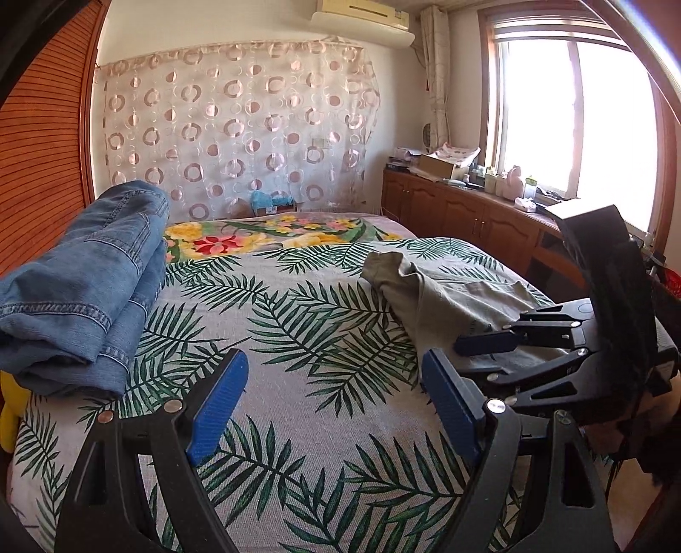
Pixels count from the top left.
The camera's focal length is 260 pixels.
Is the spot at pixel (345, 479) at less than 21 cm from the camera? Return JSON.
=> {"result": true}
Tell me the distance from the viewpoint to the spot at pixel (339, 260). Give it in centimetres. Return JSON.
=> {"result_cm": 36.4}
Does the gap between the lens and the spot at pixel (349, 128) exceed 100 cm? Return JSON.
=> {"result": true}
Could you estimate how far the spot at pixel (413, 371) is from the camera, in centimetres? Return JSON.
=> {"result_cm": 20.0}
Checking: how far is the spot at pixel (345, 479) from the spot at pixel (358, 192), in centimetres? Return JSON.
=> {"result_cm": 217.9}
